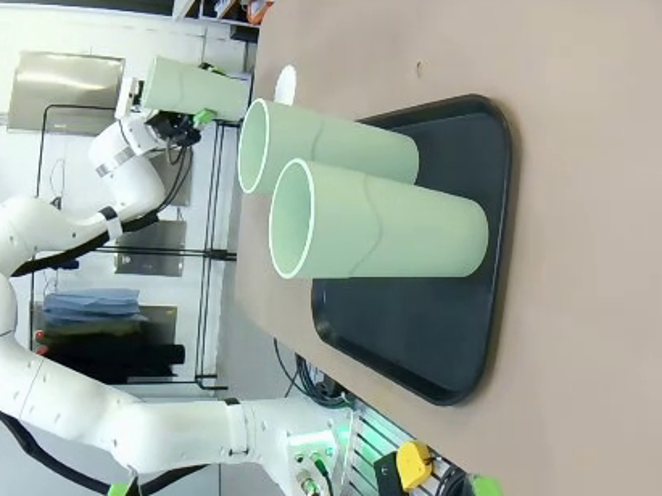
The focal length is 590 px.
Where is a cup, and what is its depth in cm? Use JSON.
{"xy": [279, 134], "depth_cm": 47.1}
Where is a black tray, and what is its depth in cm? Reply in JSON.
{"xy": [419, 330], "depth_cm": 53.6}
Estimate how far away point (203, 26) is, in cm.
402.3
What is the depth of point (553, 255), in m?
0.38
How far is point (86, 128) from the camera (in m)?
3.90
